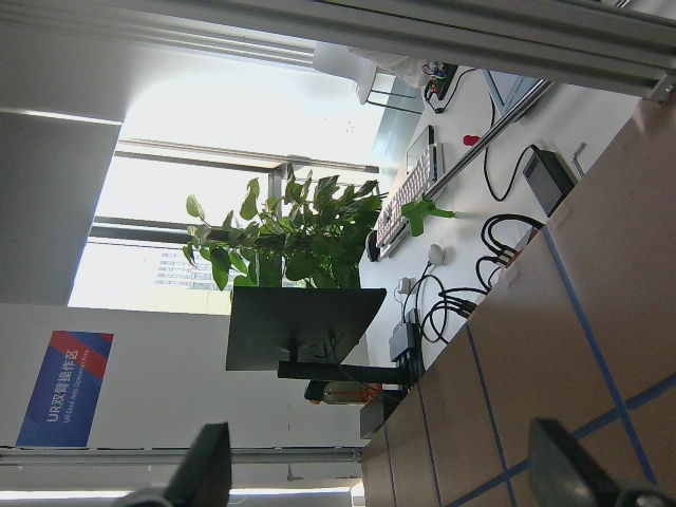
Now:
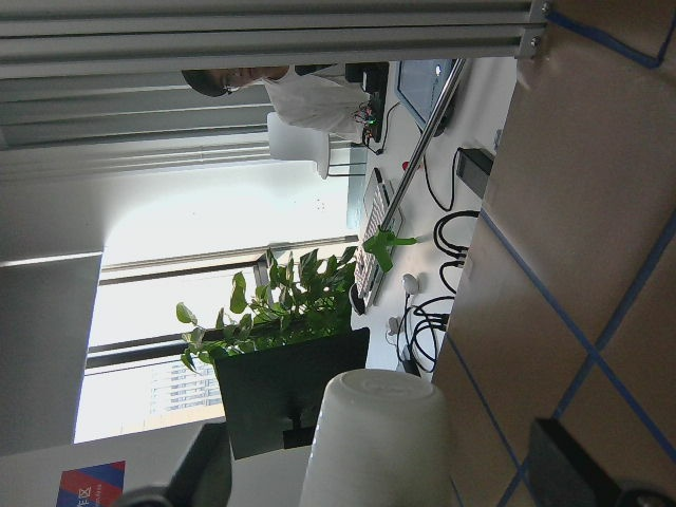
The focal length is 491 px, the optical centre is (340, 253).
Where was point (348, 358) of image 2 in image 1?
[358, 311]
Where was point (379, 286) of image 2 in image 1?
[400, 243]
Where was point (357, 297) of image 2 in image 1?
[374, 245]
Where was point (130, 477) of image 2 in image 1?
[116, 351]
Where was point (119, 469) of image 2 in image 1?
[107, 340]
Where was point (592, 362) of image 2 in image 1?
[616, 416]
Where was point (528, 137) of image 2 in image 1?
[624, 179]
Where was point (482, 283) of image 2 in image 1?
[521, 295]
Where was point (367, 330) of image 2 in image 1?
[383, 291]
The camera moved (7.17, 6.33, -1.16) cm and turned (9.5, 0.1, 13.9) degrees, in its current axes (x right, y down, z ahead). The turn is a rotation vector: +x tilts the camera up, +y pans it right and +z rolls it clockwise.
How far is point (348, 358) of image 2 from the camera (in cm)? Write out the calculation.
Same point in image 1: (358, 311)
Lens distortion: small
Without the rotation = (358, 311) rotated by (-9.5, -0.1, -13.9) degrees = (382, 389)
Parallax in x = 382 - 348 = 34 px
Pixels from centre = 382 - 340 = 42 px
Depth = (focal length * move right - pixels from centre * move ahead) / parallax = (491 * 7.17 - 42 * (-1.16)) / 34 = (3520.47 - (-48.72)) / 34 = 3569.19 / 34 = 105.0 cm
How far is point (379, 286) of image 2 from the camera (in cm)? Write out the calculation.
Same point in image 1: (400, 243)
Lens distortion: small
Without the rotation = (400, 243) rotated by (-9.5, -0.1, -13.9) degrees = (405, 310)
Parallax in x = 405 - 379 = 26 px
Pixels from centre = 405 - 340 = 65 px
Depth = (focal length * move right - pixels from centre * move ahead) / parallax = (491 * 7.17 - 65 * (-1.16)) / 26 = (3520.47 - (-75.4)) / 26 = 3595.87 / 26 = 138.3 cm
